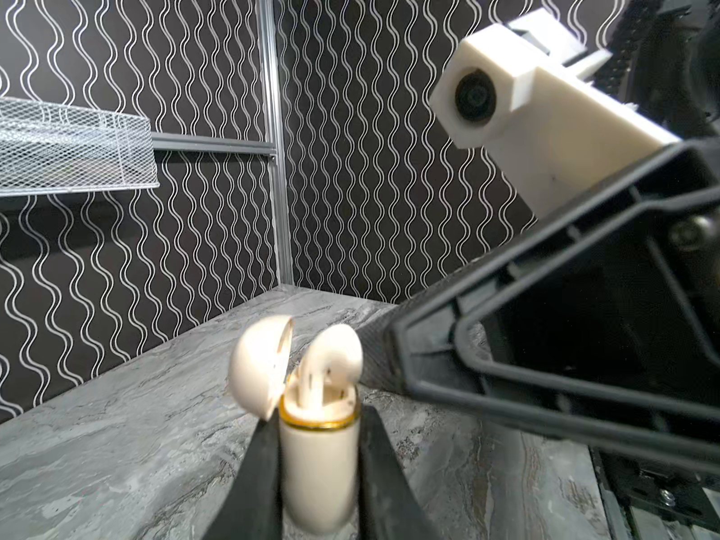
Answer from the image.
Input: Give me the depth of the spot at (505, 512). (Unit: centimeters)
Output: 32.5cm.
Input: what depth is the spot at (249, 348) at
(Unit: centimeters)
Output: 7.7cm.
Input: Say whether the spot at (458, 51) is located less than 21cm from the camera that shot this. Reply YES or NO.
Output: YES.
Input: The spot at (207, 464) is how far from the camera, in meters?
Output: 0.352m.
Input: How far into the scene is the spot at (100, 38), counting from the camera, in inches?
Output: 18.6in.
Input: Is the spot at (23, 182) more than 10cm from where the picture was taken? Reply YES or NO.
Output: YES.
